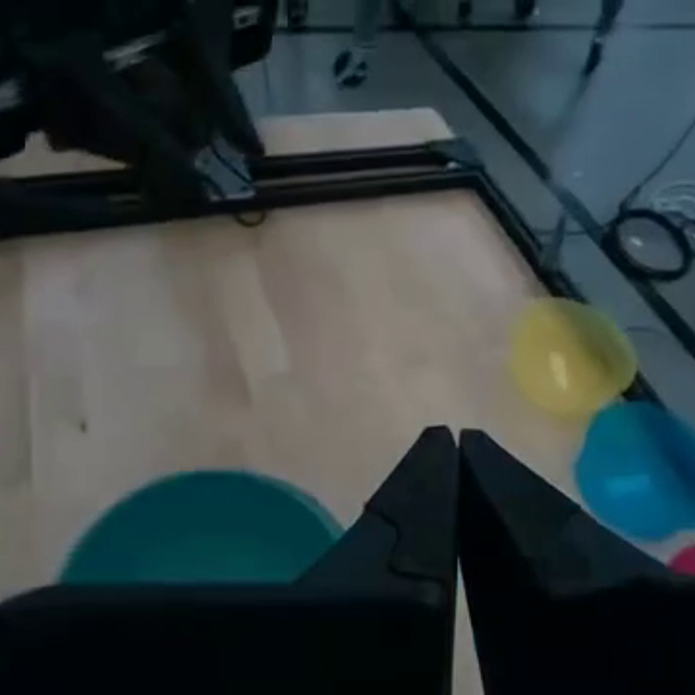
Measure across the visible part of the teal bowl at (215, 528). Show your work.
Actual size ≈ 12.6 cm
Edge pixels: (91, 528), (338, 526)
Size in pixels = sqrt((338 - 91)^2 + (528 - 526)^2) = 247 px
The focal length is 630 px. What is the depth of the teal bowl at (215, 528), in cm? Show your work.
Depth = focal length * actual size / size in pixels = 630 * 12.6 / 247 = 32.1 cm
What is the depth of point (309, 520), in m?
0.346
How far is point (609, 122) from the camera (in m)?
2.740
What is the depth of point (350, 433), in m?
0.542
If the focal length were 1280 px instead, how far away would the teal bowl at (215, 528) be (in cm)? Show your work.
Depth = focal length * actual size / size in pixels = 1280 * 12.6 / 247 = 65.3 cm
